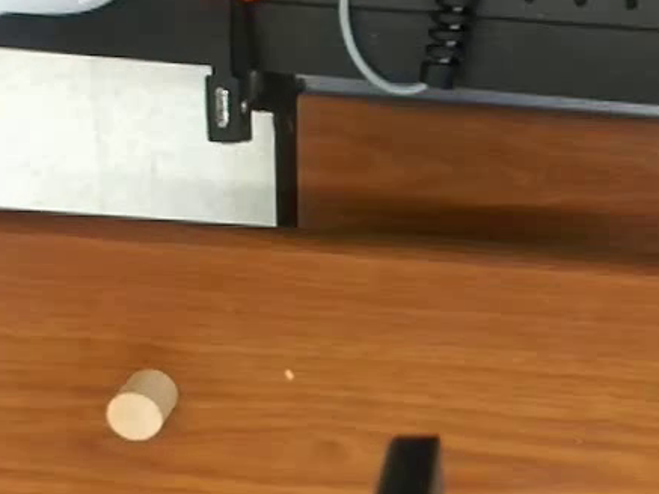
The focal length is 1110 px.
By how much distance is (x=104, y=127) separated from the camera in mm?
1419

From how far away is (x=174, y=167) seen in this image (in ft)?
4.659

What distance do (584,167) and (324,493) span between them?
0.648 m

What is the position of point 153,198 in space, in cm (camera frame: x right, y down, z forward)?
(-20.7, -5.7, 143.7)

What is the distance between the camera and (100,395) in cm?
65.0

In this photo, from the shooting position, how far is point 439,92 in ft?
4.047

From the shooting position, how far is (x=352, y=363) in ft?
2.006

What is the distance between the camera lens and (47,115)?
4.682 feet

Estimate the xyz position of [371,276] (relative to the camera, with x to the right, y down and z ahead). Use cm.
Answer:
(2.3, 1.6, 59.2)

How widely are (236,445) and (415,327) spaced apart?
130 mm

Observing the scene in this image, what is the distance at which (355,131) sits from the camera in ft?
4.045

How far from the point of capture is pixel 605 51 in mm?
553

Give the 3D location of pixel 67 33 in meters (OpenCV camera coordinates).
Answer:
(-0.127, -0.106, 0.610)

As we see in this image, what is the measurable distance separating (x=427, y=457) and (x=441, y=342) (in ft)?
1.487

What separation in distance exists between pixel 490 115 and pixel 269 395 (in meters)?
0.646

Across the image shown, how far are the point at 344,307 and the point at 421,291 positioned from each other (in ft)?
0.140

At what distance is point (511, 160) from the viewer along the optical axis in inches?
47.20

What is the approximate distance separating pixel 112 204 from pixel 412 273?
0.914 meters
